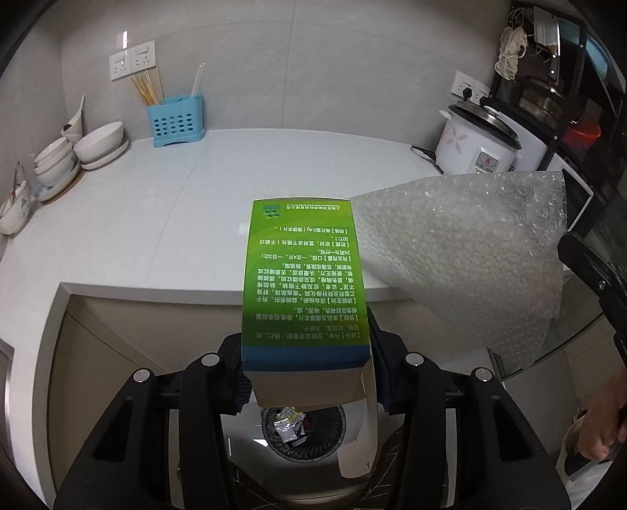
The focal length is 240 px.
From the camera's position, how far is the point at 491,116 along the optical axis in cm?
40.3

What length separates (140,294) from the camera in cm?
25.5

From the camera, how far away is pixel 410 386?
6.4 cm

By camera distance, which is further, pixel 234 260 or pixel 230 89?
pixel 230 89

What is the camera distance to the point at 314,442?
2.381 feet

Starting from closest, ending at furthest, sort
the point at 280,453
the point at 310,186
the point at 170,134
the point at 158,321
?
the point at 158,321, the point at 310,186, the point at 170,134, the point at 280,453

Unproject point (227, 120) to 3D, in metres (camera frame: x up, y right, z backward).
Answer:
(0.397, -0.242, -0.587)

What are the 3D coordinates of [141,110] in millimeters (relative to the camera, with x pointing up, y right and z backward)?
(437, -503, -482)

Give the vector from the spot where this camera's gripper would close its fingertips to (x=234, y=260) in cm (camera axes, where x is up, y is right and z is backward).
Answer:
(3.2, -9.5, -15.9)

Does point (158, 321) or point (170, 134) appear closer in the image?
point (158, 321)

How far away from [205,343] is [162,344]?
0.338ft

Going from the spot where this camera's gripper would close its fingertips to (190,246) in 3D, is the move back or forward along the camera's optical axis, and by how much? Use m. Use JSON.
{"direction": "forward", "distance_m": 0.165}

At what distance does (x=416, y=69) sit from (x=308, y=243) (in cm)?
77.0

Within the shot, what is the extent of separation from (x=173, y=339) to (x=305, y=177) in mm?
410

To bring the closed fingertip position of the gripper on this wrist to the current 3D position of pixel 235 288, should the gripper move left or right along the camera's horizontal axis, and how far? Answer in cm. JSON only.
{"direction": "left", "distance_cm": 8.6}

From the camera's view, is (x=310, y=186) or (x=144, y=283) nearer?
(x=144, y=283)

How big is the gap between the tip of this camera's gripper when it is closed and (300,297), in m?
0.053

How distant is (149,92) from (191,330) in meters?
0.640

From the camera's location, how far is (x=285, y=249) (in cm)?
9.0

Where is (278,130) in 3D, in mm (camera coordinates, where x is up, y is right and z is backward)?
(376, -98, -638)

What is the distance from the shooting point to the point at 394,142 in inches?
27.58

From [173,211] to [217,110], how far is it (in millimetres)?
407

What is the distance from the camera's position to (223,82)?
19.58 inches

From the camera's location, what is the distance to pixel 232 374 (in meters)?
0.072

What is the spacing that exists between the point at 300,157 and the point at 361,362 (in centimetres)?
51.9

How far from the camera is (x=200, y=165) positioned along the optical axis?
45.9 cm

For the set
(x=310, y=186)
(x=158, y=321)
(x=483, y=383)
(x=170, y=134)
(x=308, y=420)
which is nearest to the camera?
(x=483, y=383)
